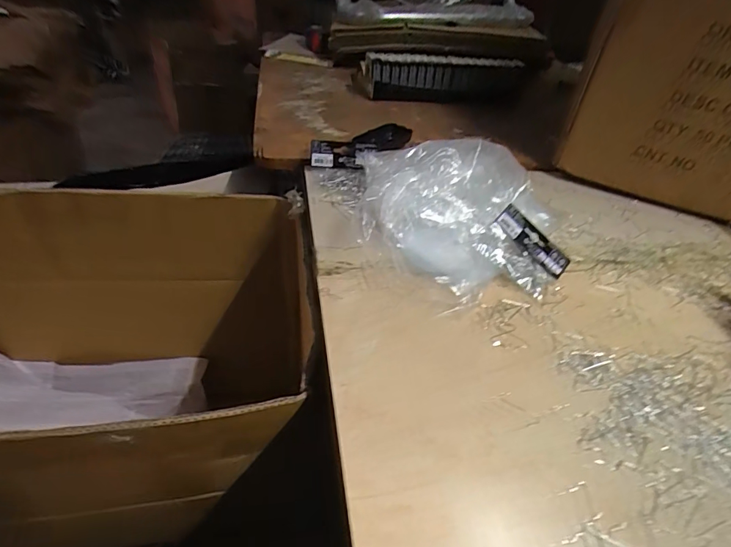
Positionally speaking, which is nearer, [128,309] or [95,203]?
[95,203]

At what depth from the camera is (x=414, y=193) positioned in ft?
1.742

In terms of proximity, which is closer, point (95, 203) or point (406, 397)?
point (406, 397)

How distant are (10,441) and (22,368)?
504 mm

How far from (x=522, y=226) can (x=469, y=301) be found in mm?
138

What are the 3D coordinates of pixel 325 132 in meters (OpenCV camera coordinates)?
(-0.067, -0.236, 0.743)

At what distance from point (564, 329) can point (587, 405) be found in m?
0.088

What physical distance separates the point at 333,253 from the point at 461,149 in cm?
21.8

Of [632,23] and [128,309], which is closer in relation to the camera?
[632,23]

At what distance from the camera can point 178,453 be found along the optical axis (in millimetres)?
408

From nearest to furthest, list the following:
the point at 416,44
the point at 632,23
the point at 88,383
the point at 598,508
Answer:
the point at 598,508 < the point at 632,23 < the point at 88,383 < the point at 416,44

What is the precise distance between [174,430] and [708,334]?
0.527m

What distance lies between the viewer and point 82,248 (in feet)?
2.162

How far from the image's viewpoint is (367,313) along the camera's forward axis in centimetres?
43.9

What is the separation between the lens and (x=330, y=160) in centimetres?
64.1

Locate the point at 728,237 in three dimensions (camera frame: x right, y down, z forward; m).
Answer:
(0.512, -0.051, 0.628)

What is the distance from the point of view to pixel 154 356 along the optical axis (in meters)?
0.795

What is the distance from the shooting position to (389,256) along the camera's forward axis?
0.505 meters

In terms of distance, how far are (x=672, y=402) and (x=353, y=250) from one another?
13.21 inches

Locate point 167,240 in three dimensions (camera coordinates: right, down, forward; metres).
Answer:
(-0.295, -0.050, 0.664)

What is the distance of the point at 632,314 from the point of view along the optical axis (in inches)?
18.77

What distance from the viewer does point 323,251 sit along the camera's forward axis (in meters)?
0.508

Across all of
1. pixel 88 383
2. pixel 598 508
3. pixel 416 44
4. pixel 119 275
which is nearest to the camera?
pixel 598 508
